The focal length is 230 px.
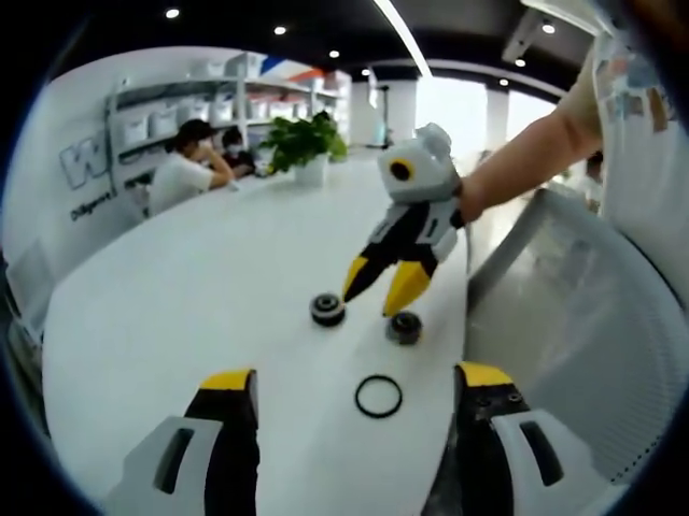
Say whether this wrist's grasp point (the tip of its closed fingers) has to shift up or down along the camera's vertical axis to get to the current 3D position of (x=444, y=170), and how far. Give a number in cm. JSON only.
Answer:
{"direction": "up", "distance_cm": 14.8}

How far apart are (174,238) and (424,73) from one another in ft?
17.866

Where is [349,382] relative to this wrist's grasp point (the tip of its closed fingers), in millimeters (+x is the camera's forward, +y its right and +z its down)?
(89, -6, 58)

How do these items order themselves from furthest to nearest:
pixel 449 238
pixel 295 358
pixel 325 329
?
pixel 325 329, pixel 295 358, pixel 449 238

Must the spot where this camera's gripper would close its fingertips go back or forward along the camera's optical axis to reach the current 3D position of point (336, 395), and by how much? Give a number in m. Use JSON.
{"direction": "forward", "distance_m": 0.076}

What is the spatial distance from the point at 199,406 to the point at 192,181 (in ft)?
4.007

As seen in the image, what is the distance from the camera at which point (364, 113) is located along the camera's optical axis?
4.319m

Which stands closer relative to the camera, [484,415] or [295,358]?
[484,415]

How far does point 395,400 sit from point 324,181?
35.07 inches

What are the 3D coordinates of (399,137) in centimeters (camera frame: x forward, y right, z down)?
(447.2, 108.4, -284.9)

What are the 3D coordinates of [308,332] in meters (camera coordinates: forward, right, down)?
(0.259, -0.051, 0.081)

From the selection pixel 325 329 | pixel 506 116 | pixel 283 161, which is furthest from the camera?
pixel 506 116

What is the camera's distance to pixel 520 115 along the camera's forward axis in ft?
9.964

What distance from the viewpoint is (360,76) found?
12.838 feet

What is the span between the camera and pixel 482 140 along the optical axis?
3802mm

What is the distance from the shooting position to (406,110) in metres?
4.128

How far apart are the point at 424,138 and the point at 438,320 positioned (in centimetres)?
21.4

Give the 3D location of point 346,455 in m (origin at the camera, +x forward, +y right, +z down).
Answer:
(0.140, -0.004, 0.158)

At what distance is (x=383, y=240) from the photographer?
0.232 meters

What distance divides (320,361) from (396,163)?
0.711 feet

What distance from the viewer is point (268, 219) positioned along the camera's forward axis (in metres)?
0.574

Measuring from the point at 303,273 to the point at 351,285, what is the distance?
165mm

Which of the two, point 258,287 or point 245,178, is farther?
point 245,178

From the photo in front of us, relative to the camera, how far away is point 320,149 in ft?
2.591

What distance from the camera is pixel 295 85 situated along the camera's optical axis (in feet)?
7.878

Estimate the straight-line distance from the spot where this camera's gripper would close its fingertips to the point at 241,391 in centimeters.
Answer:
6.2

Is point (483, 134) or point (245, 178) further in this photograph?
point (483, 134)
